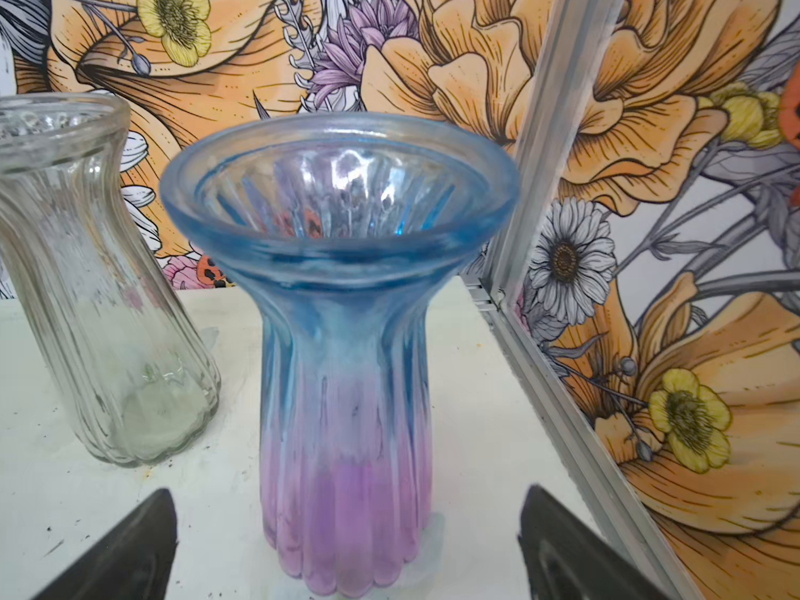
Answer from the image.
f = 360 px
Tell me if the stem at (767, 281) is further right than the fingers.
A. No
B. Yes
B.
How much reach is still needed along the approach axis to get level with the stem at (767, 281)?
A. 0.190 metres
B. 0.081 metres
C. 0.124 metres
C.
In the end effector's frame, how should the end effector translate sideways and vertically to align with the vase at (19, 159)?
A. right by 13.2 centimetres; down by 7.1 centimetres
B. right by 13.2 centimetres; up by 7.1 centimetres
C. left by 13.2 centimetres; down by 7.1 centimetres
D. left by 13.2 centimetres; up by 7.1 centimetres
D.
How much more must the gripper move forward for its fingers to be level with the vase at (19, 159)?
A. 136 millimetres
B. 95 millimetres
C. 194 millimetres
B.
